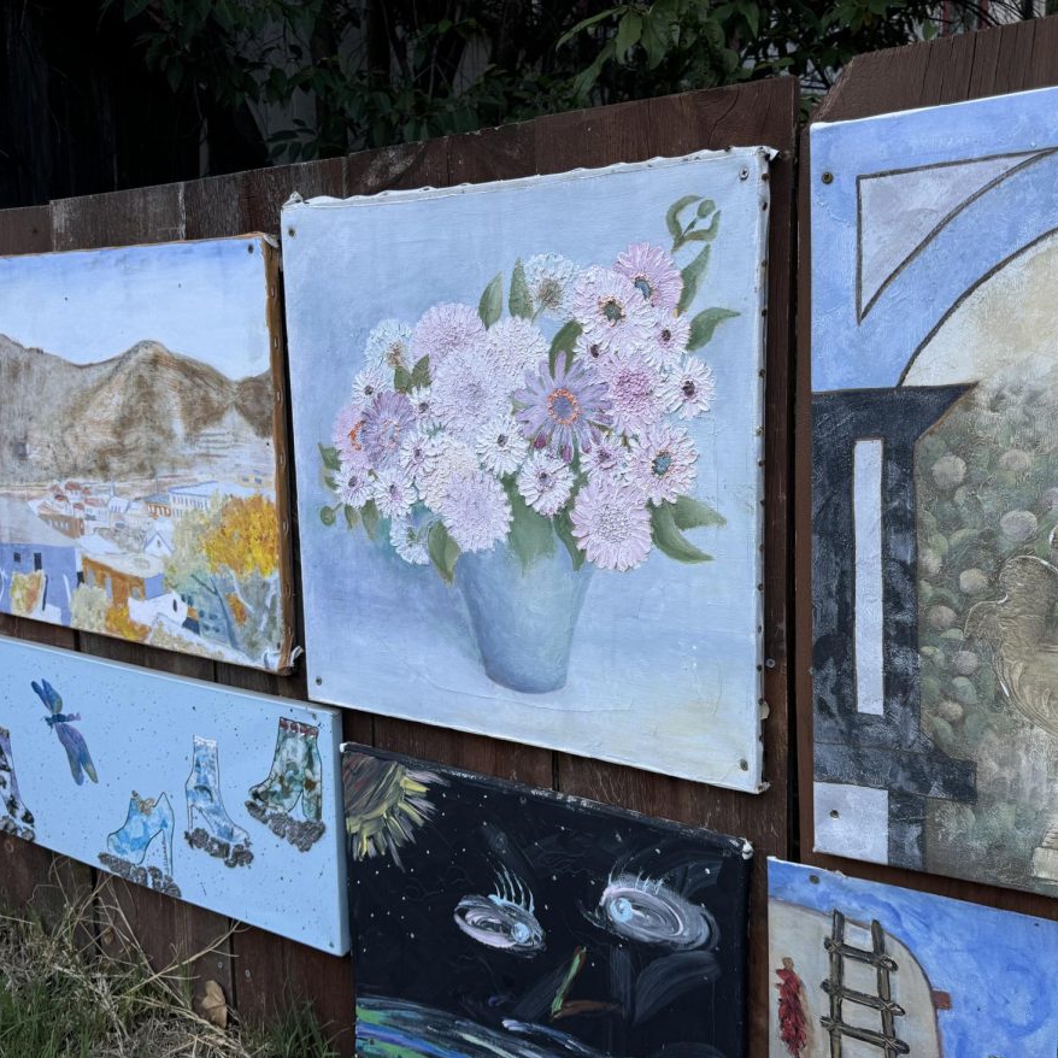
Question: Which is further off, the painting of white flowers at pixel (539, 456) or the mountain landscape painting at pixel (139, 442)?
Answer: The mountain landscape painting

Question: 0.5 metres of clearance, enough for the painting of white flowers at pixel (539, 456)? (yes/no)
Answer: No

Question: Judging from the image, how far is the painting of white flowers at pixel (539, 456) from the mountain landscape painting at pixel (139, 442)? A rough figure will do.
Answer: 0.79 metres

